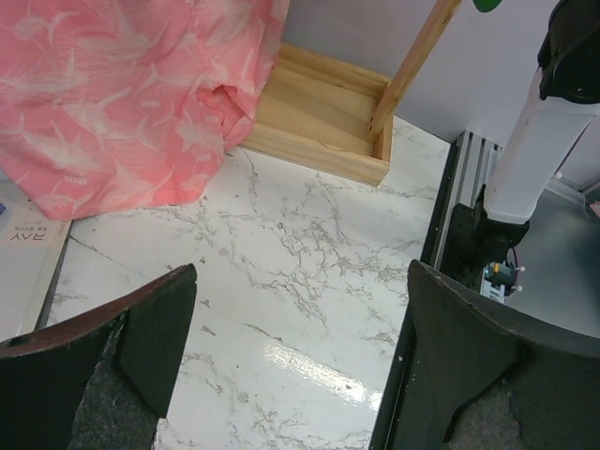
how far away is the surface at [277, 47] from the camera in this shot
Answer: 62.5 cm
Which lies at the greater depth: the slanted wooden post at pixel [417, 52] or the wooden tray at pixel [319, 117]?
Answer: The wooden tray
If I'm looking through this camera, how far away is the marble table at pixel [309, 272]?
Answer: 54.3 cm
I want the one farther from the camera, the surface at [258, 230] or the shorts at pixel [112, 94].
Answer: The surface at [258, 230]
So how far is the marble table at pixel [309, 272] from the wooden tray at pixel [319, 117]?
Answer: 30.9 cm
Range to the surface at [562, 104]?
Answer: 34.5 cm
